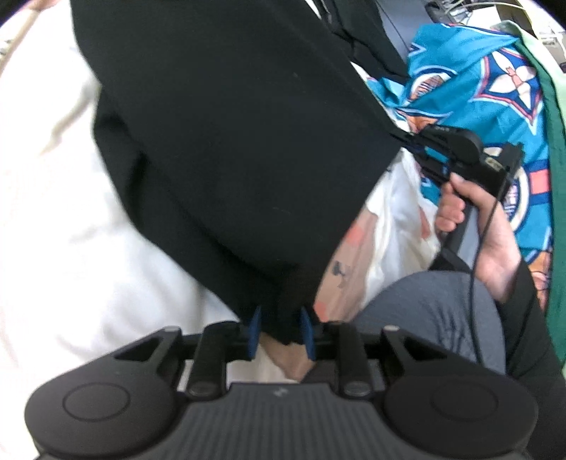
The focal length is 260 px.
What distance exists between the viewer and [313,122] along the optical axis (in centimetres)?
21.8

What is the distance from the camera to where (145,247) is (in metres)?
0.133

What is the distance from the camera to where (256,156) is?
6.89 inches

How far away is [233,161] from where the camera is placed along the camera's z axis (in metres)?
0.162

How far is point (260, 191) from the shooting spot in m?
0.175

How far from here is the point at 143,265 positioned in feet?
0.428

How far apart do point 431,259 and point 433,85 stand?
36.0 centimetres

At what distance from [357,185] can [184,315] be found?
7.93 inches

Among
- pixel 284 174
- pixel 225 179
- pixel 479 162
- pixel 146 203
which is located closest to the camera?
pixel 146 203

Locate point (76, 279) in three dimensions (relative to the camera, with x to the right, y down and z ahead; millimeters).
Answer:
(-103, 15, 102)

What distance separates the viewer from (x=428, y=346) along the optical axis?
0.078 metres

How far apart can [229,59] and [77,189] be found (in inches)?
5.55

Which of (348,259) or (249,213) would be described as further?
(348,259)

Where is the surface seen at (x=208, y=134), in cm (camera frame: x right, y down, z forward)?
(-4.6, -7.3, 15.1)

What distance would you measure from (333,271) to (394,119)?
36.4 cm

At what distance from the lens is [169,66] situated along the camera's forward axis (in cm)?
12.7

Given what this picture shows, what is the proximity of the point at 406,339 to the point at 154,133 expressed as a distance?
16.1 cm

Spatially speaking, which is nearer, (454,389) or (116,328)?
(454,389)

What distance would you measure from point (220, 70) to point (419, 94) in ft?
1.518

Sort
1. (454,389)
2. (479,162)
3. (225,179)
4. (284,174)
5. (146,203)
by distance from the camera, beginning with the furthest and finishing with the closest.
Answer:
(479,162) → (284,174) → (225,179) → (146,203) → (454,389)

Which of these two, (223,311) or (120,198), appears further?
(223,311)

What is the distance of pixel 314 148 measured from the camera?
216 mm

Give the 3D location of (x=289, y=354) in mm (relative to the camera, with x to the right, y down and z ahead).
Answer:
(7, 83, 195)
